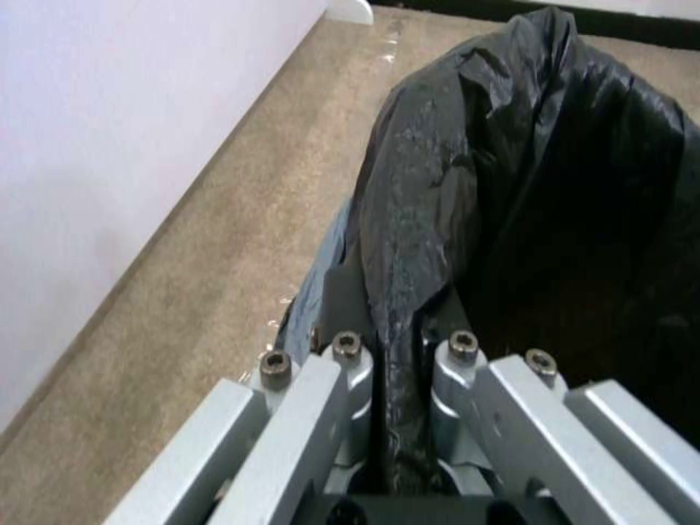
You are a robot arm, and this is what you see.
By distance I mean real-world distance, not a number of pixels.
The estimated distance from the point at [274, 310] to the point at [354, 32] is 70 cm.
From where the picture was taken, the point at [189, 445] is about 7 cm away.
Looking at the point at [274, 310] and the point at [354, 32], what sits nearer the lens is the point at [274, 310].
